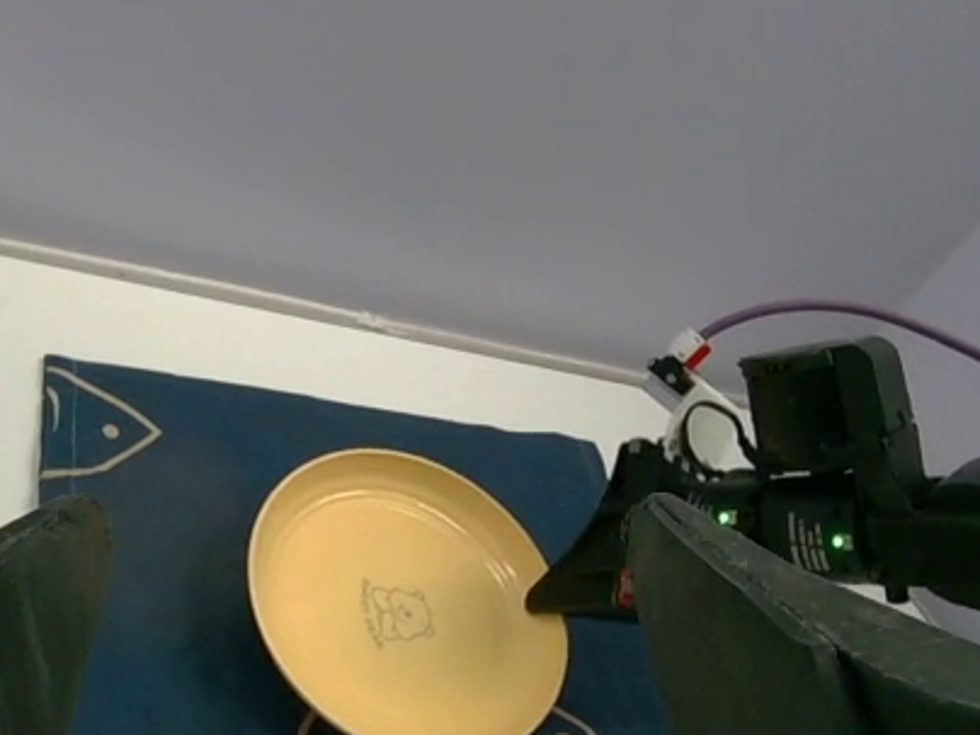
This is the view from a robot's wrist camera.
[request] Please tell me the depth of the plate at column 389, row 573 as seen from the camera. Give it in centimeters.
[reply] approx. 58.6 cm
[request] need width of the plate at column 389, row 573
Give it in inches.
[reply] approx. 8.0 in
